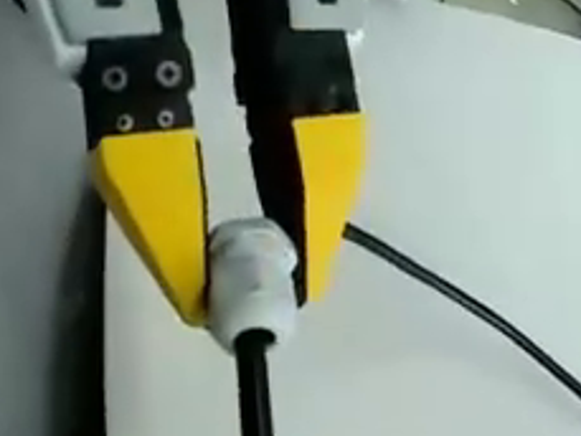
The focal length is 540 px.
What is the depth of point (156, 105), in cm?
10.8
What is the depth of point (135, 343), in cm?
23.2
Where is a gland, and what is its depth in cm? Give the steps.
Position in the image: (247, 282)
Endpoints: (206, 286), (293, 286)
Apparent size = 293 − 206 = 87 px
Real size ≈ 1.9 cm
Depth = focal length × real size ÷ apparent size = 540 × 1.9 ÷ 87 = 11.8 cm
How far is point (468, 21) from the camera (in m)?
0.545
